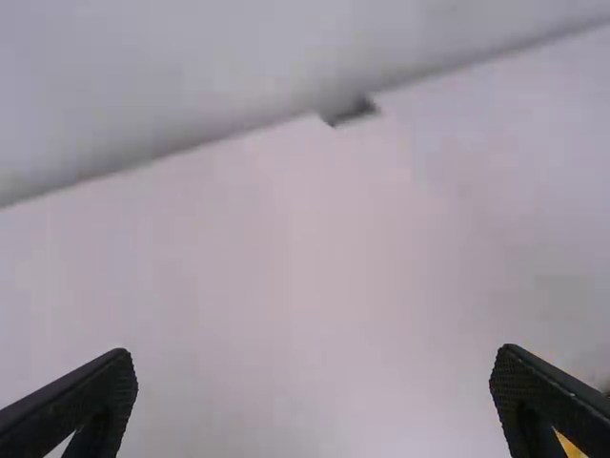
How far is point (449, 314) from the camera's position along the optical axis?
0.947 feet

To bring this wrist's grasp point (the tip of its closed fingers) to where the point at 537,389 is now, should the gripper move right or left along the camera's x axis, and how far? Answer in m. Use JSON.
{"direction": "right", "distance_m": 0.046}

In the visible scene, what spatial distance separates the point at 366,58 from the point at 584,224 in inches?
10.90

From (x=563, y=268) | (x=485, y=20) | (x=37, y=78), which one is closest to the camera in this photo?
(x=37, y=78)

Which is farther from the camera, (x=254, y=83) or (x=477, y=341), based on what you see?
(x=254, y=83)

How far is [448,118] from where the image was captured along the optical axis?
0.410 meters

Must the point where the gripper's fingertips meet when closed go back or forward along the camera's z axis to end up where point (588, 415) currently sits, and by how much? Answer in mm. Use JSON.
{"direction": "back", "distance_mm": 32}

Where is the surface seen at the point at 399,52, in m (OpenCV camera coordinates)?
(0.100, -0.207, 0.426)

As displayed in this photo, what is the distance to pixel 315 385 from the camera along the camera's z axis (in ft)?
0.842

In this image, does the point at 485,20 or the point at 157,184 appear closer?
the point at 157,184

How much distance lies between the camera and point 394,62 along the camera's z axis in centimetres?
43.3

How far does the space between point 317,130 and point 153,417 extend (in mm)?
294

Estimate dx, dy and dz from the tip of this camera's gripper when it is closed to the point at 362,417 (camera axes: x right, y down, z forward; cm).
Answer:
(3.3, 8.9, 15.3)

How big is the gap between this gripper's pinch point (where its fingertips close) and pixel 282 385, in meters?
0.177

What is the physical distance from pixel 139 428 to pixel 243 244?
149 mm

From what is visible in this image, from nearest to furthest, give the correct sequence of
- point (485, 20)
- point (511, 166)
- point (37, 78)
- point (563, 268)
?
point (37, 78)
point (563, 268)
point (511, 166)
point (485, 20)

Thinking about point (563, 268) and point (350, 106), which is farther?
point (350, 106)

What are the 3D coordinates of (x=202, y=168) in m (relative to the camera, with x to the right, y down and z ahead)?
(-0.106, -0.062, 0.356)

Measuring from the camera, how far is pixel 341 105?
1.473ft

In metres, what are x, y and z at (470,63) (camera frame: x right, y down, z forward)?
(0.209, -0.225, 0.491)

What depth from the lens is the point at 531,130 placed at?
15.98 inches

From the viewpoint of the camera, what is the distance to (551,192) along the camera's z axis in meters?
0.360

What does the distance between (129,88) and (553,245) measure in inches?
15.73

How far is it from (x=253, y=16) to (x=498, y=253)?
0.974 feet

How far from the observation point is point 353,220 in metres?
0.331

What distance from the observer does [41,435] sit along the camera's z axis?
6.3cm

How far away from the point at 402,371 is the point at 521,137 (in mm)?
291
